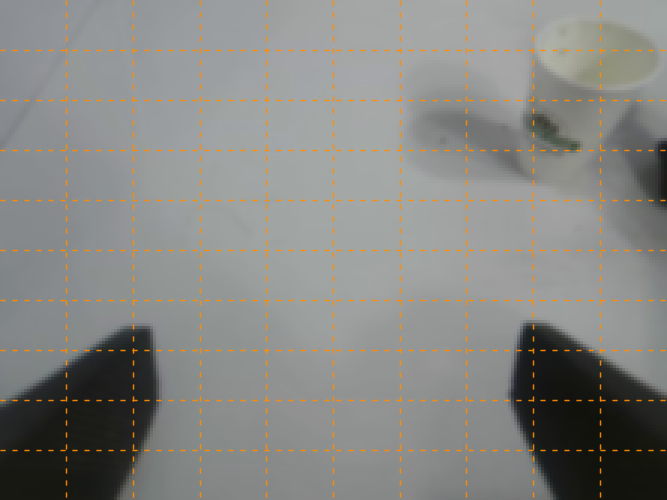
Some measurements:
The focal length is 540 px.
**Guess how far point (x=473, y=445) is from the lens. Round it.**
Approx. 13 inches

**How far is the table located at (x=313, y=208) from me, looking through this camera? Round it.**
Approx. 18 inches

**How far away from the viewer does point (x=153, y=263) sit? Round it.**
Approx. 17 inches

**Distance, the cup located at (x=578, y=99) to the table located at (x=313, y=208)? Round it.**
Approx. 9 inches

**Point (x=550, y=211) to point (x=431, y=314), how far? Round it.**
Approx. 6 inches

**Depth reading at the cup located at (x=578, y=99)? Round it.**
Approx. 15 inches

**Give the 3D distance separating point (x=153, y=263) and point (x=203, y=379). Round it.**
Approx. 4 inches

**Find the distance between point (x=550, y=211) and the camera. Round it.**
Approx. 18 inches

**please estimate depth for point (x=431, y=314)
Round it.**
Approx. 16 inches

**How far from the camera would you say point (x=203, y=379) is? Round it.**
Approx. 15 inches

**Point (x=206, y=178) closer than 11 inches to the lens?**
Nope

